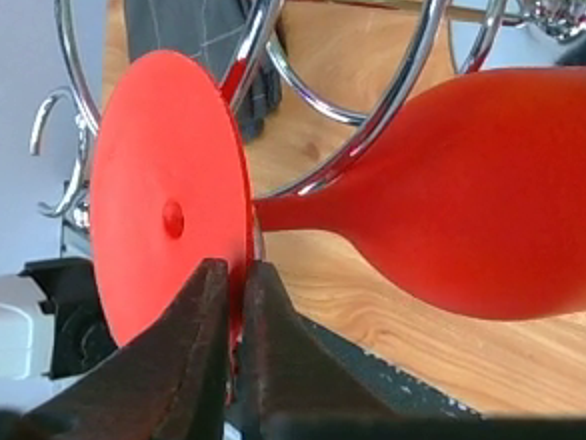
Query: The spot at pixel x=329, y=379 — depth?
Result: 3.6 inches
Query: Pick the nearer of the spot at pixel x=297, y=207 and the spot at pixel x=267, y=21.
Result: The spot at pixel x=267, y=21
Query: What's the range from the camera to the spot at pixel x=143, y=189?
Result: 7.0 inches
Query: Give an estimate of the distance between the spot at pixel x=465, y=321 and the spot at pixel x=329, y=379.
Result: 14.5 inches
